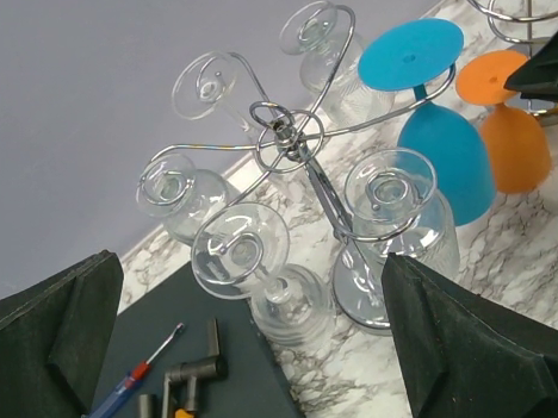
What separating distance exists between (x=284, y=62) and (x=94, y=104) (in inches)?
11.88

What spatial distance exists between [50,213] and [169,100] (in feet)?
0.852

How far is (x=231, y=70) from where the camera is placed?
41.8cm

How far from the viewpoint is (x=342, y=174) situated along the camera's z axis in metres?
0.725

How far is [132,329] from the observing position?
696 mm

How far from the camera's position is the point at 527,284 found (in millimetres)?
544

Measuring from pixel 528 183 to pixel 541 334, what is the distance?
540 mm

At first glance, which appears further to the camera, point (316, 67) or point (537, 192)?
point (537, 192)

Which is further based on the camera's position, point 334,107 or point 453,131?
point 334,107

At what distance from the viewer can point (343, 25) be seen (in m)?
0.386

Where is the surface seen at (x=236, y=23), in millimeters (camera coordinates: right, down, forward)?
(-61, -269, 672)

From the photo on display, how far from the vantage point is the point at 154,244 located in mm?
823

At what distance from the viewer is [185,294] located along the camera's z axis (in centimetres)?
68.5

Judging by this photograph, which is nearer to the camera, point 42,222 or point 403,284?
point 403,284

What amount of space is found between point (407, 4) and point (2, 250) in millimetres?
779

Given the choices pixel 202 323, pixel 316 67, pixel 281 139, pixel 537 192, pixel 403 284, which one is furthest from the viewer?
pixel 202 323

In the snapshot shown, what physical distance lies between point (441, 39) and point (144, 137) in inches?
20.00

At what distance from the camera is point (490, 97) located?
487 millimetres

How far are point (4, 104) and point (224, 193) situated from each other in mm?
377

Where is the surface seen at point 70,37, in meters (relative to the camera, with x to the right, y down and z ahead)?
(-0.260, -0.214, 0.573)

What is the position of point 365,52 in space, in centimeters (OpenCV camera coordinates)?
(6.7, -12.2, 36.3)

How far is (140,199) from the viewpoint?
37.4 centimetres

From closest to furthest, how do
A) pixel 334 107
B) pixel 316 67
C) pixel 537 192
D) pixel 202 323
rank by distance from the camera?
1. pixel 316 67
2. pixel 334 107
3. pixel 537 192
4. pixel 202 323
